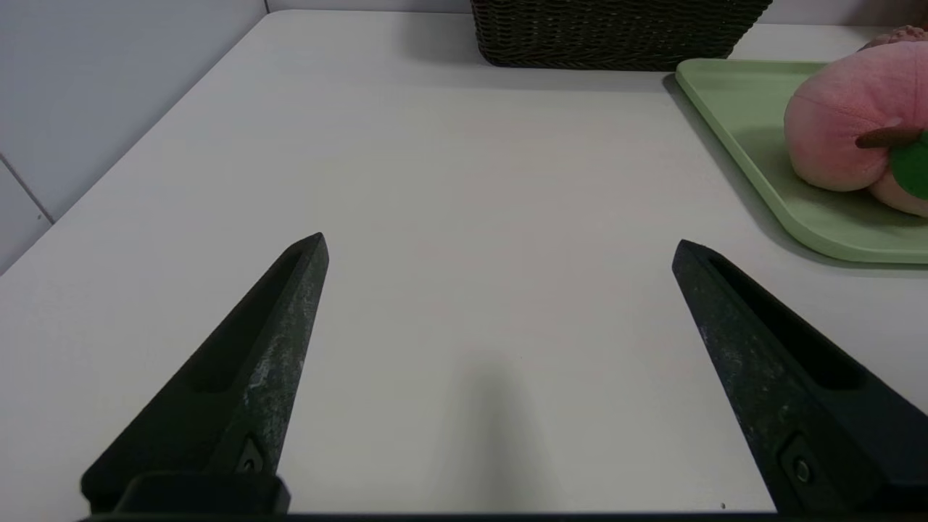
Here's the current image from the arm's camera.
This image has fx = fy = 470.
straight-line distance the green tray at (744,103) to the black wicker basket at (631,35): 11.3cm.
